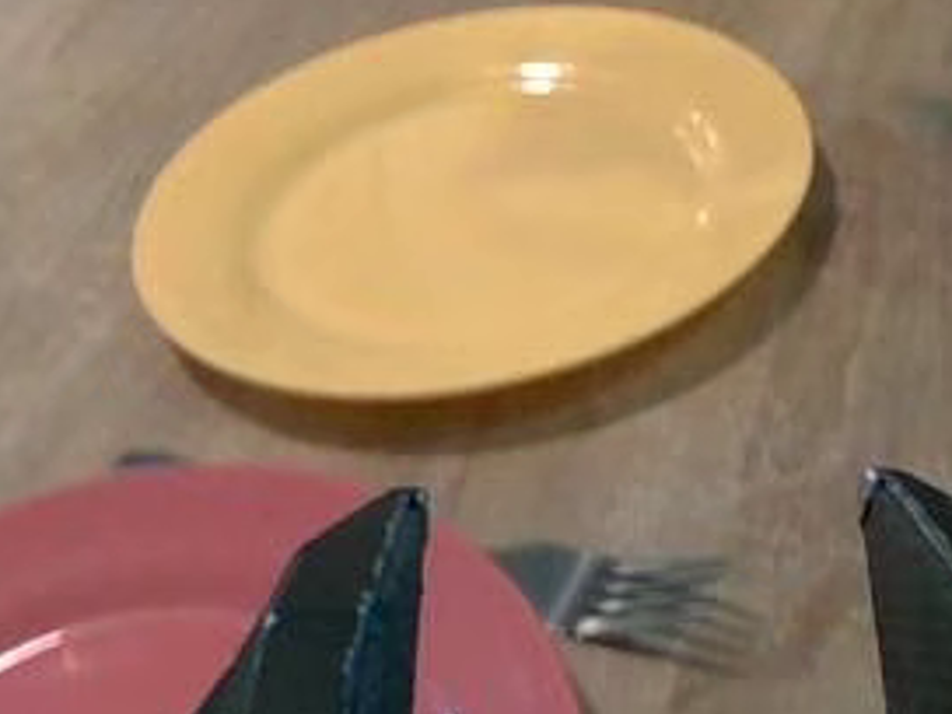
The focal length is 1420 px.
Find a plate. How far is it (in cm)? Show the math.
Pixel: (481, 201)
Edges: (134, 277), (807, 127)
Span in the image = √((807 - 134)² + (277 - 127)²) = 690 px
True span ≈ 21.9 cm
Distance from the camera = focal length × true span / span in the image = 1420 × 21.9 / 690 = 45.1 cm
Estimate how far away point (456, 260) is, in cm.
44.6
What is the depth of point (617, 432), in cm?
37.6
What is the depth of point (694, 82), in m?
0.496
